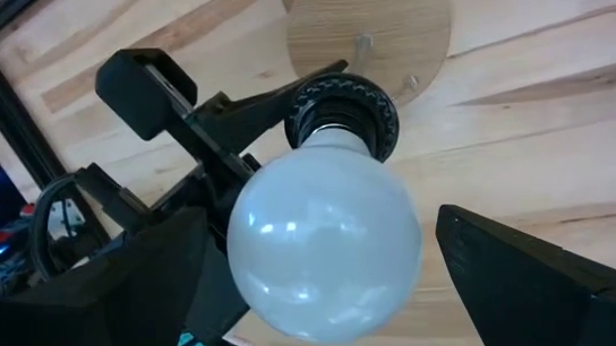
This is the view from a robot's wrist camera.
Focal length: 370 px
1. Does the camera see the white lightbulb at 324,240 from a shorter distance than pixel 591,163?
Yes
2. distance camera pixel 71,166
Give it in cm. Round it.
67 cm
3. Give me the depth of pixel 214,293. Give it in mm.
144 mm
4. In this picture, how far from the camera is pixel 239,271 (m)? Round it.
0.11 m
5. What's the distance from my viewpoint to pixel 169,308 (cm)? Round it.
8 cm
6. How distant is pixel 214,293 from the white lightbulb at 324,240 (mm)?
70 mm
